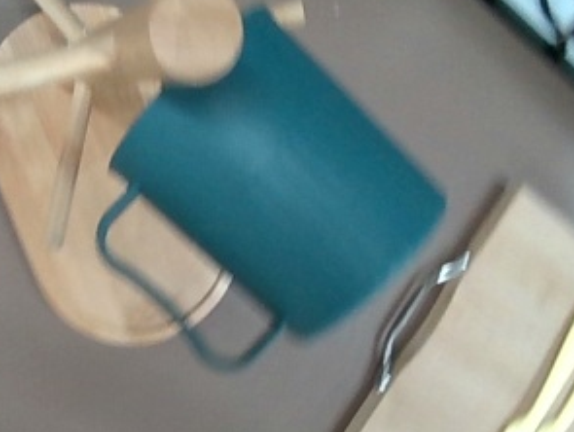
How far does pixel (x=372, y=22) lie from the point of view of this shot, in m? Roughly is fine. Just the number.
0.53
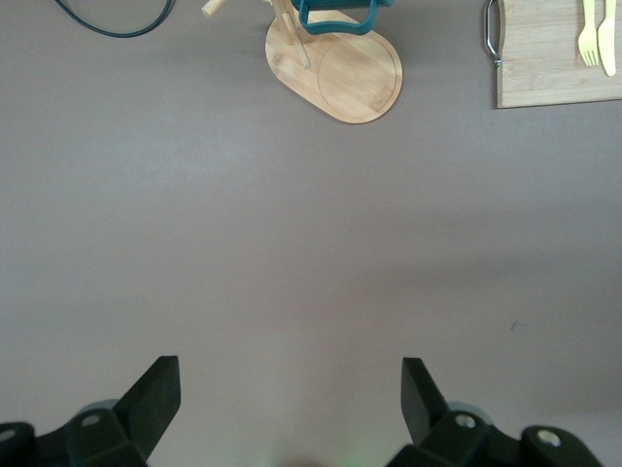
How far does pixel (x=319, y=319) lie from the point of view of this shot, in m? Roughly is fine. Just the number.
0.64
